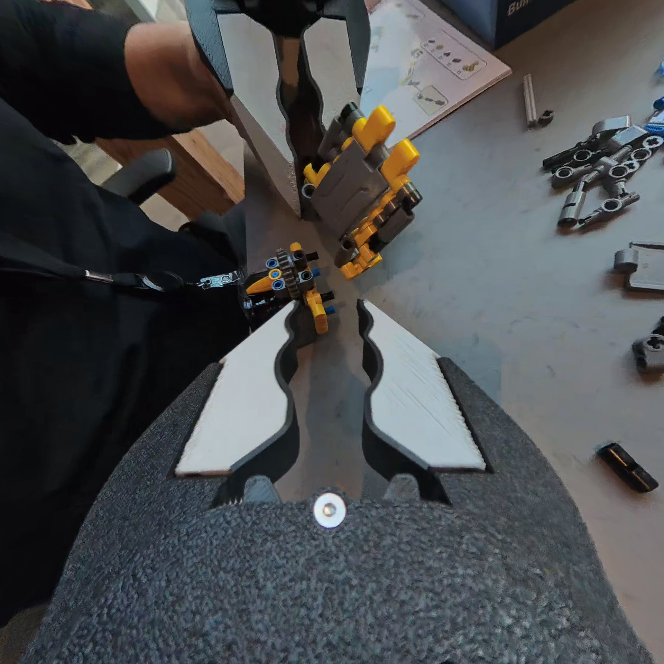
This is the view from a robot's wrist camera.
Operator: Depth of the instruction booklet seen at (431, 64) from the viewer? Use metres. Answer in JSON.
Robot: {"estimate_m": 0.220}
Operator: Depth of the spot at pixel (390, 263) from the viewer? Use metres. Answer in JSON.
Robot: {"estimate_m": 0.182}
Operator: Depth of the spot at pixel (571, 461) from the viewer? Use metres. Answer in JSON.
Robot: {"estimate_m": 0.118}
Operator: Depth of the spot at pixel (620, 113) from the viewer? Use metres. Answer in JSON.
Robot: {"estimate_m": 0.153}
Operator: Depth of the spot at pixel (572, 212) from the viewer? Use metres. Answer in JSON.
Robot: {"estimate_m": 0.140}
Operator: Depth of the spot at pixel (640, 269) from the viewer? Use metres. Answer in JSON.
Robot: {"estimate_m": 0.125}
